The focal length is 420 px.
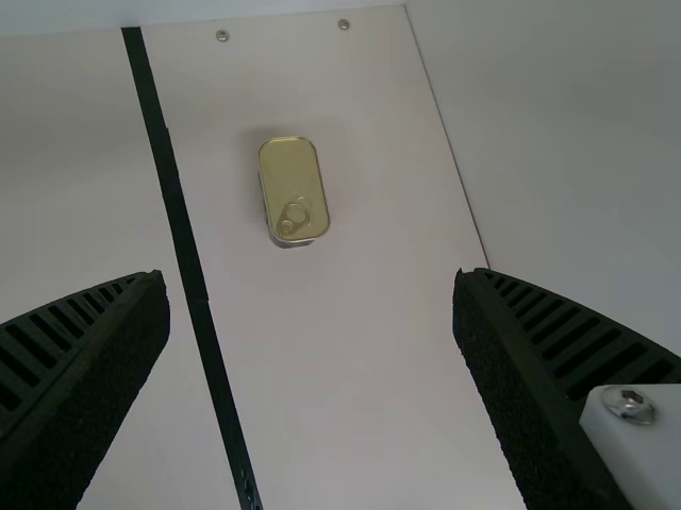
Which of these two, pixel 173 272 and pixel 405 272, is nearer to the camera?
pixel 173 272

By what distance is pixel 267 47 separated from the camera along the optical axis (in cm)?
45.6

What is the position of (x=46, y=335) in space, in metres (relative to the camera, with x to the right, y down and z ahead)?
(-0.059, 0.016, 0.082)

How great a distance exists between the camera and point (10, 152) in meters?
0.378

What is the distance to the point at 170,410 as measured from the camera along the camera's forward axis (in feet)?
1.216

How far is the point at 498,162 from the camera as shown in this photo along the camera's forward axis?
42.6cm

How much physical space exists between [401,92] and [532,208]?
203 millimetres

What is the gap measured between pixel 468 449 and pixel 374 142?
1.121 ft

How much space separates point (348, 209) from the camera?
17.50 inches

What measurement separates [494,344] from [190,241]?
0.361 metres

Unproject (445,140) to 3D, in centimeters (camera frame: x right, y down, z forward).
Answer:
(12.1, -13.3, 48.8)

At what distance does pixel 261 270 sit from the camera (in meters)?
0.412

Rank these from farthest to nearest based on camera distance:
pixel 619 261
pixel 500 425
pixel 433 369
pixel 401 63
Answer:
pixel 401 63 > pixel 433 369 > pixel 619 261 > pixel 500 425

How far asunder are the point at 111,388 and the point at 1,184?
1.304 ft

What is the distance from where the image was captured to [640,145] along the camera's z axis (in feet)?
0.957

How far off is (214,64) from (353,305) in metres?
0.293

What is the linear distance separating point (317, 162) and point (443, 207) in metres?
0.161

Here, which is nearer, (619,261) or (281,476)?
(619,261)

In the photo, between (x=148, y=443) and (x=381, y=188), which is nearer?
(x=148, y=443)

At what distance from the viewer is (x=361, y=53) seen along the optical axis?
0.482m

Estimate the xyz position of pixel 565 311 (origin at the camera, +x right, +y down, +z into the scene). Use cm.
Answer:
(4.7, 1.2, 8.7)

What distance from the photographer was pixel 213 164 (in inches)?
16.52

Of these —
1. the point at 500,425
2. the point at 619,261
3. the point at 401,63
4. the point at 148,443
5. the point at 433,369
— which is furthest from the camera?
the point at 401,63
